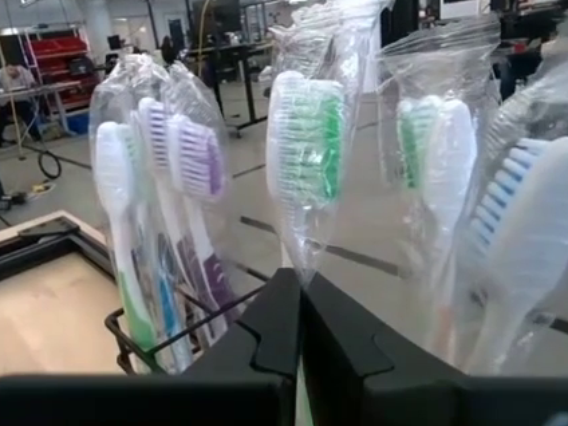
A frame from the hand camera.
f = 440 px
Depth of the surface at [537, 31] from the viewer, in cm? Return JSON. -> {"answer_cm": 294.4}
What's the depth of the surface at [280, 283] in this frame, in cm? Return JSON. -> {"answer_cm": 9.5}
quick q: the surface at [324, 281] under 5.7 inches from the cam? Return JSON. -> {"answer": true}
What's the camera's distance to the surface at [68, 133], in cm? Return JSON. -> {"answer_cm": 573.5}
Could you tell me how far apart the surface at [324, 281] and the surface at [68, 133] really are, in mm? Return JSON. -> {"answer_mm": 6454}
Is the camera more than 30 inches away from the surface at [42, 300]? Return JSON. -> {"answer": false}
